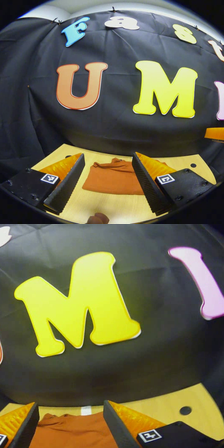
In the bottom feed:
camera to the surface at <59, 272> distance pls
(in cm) 39.1 centimeters
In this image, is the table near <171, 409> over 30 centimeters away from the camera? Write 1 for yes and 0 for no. 1
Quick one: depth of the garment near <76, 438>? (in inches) 14.1 inches
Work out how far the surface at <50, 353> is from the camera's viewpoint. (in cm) 43.3 centimeters
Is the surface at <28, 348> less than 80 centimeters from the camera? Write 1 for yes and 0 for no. 1
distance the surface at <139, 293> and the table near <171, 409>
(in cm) 51.7 centimeters
